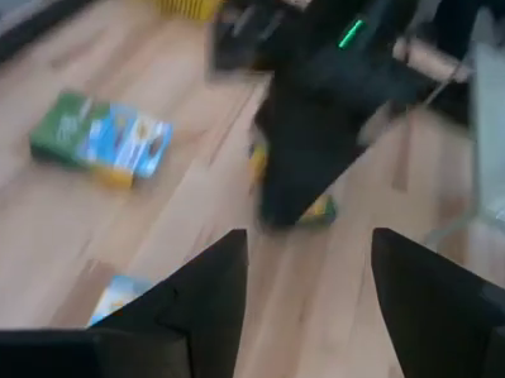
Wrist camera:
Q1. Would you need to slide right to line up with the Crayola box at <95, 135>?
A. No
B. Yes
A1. A.

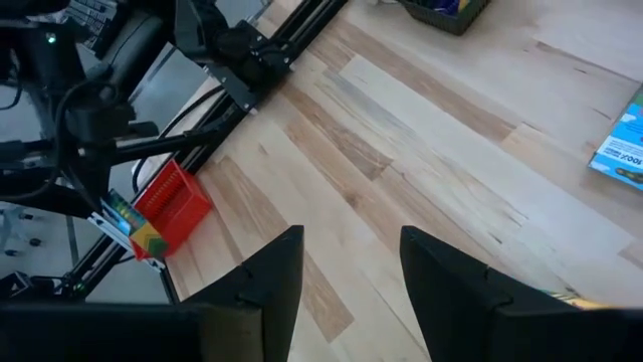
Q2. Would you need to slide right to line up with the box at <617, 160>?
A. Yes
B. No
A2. A.

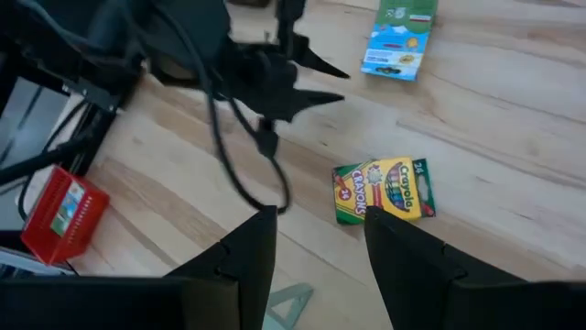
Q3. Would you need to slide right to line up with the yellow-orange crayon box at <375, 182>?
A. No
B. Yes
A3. B.

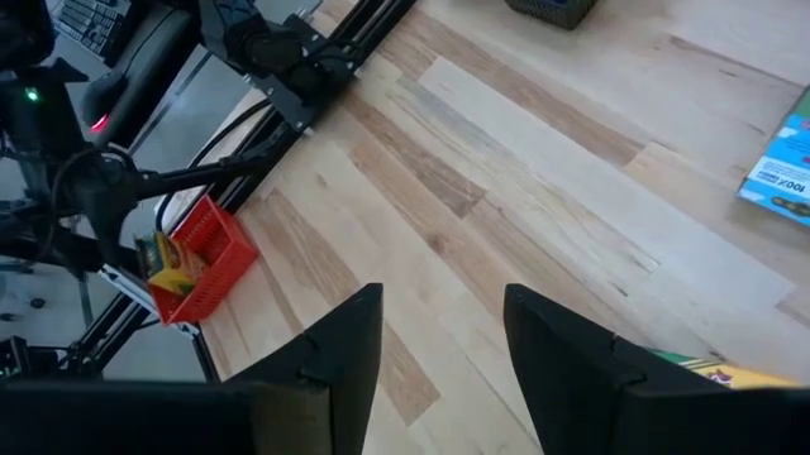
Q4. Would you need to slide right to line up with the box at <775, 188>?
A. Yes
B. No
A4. A.

